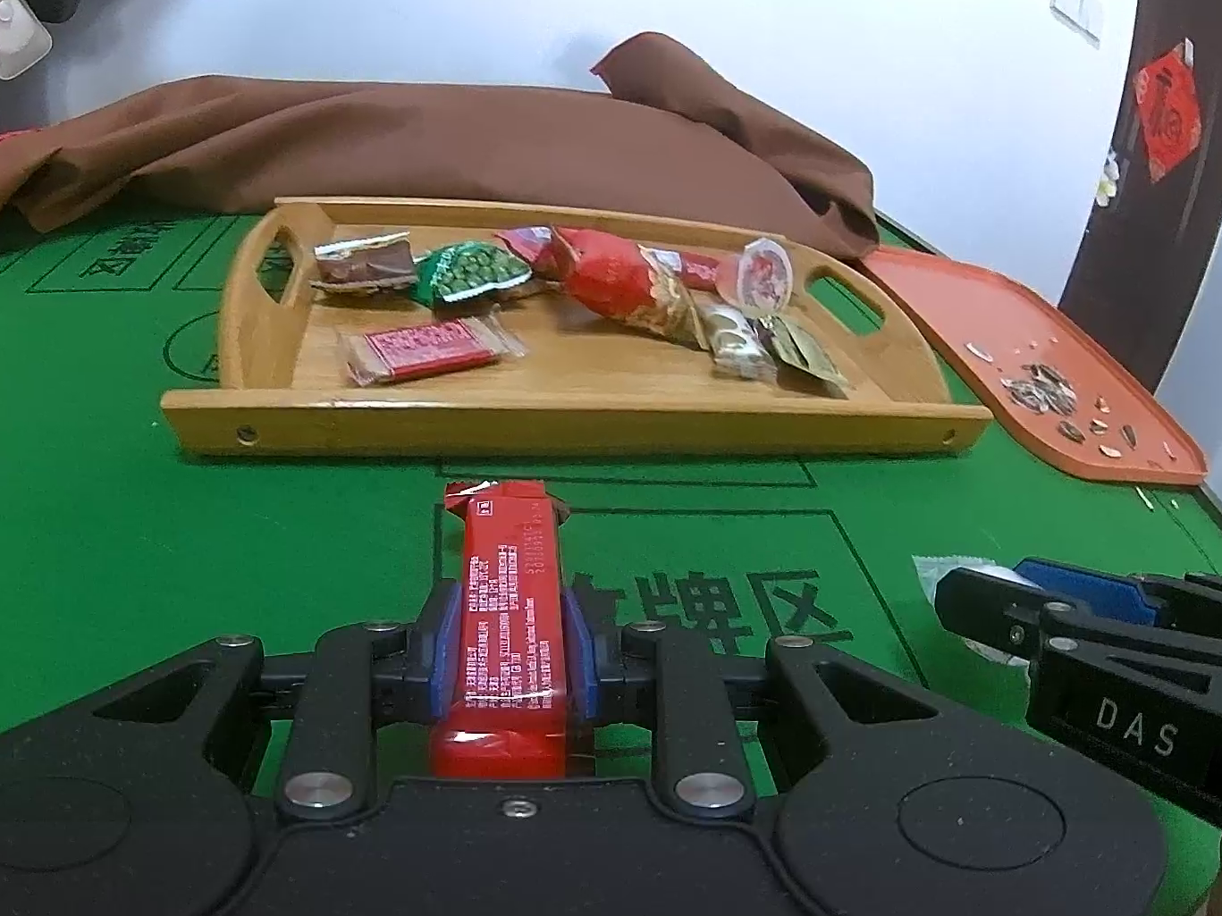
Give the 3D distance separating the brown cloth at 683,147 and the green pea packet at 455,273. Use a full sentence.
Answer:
The segment joining the brown cloth at 683,147 and the green pea packet at 455,273 has a length of 13.9 in.
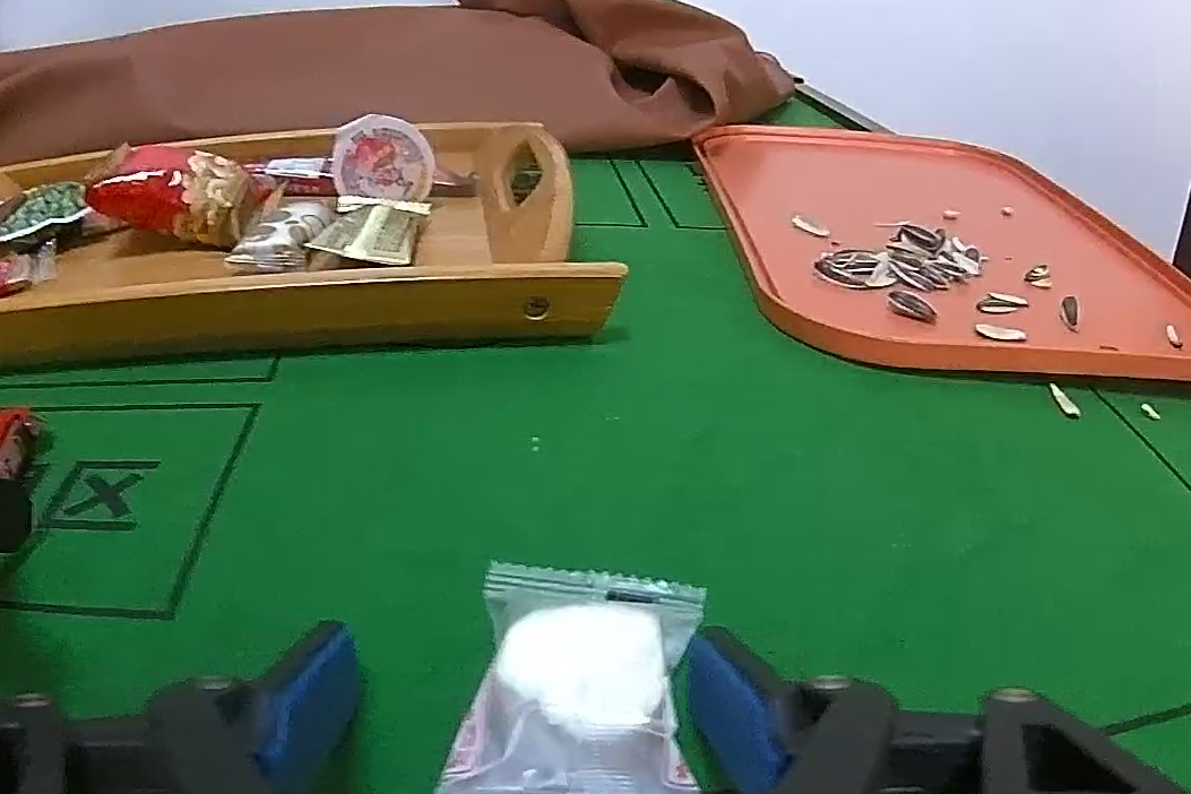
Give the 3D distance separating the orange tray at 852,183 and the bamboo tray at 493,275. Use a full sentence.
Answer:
The segment joining the orange tray at 852,183 and the bamboo tray at 493,275 has a length of 12.2 in.
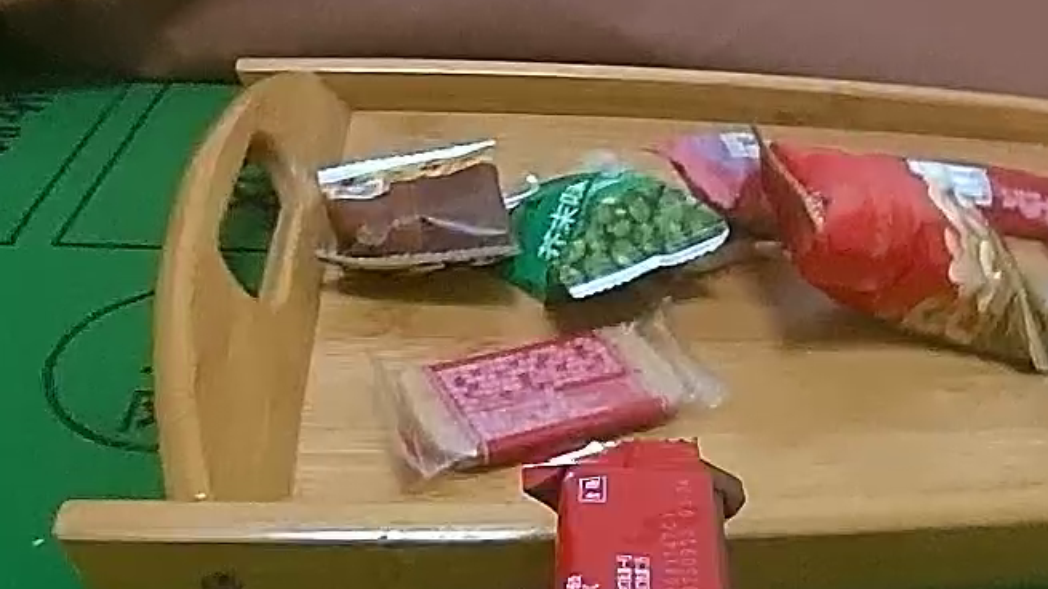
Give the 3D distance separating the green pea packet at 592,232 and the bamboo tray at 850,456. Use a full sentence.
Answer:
The segment joining the green pea packet at 592,232 and the bamboo tray at 850,456 has a length of 3.4 in.
